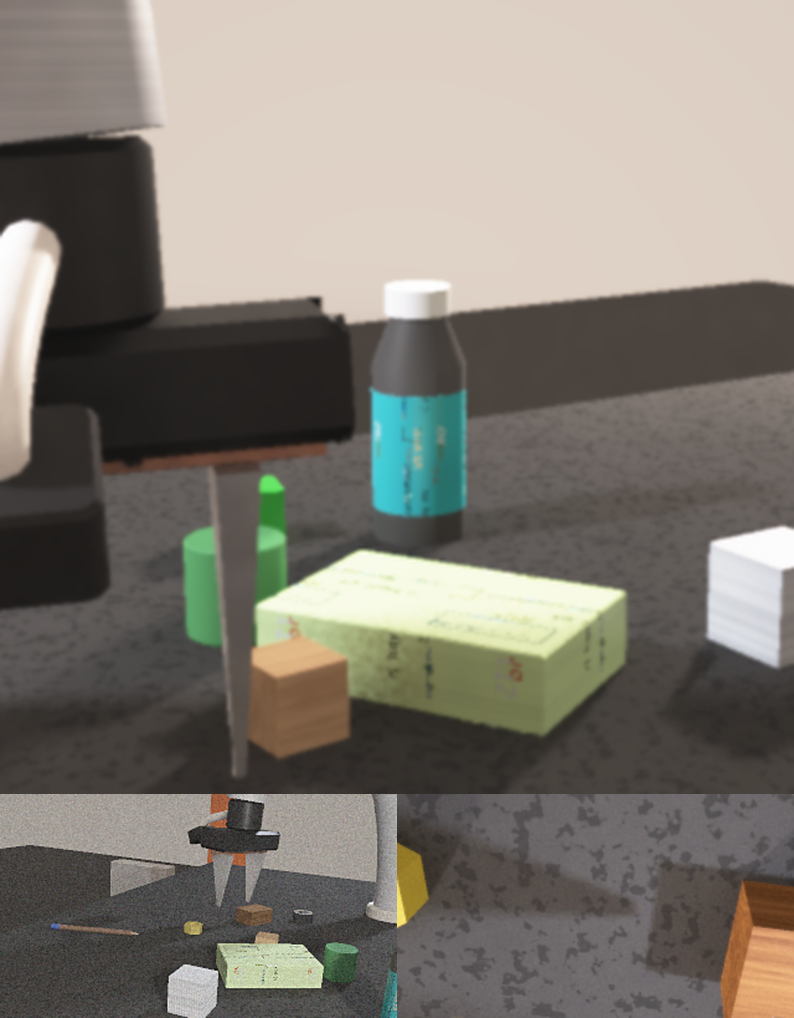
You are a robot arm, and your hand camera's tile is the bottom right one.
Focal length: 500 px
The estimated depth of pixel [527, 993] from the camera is 0.176 meters.
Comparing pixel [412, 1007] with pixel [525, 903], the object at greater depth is pixel [412, 1007].
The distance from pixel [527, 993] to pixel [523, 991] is 0.002 meters.
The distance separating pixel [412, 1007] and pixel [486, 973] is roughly 0.032 meters.
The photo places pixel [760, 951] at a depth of 0.124 meters.
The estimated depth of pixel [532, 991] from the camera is 0.175 meters.
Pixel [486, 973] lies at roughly 0.174 meters from the camera.
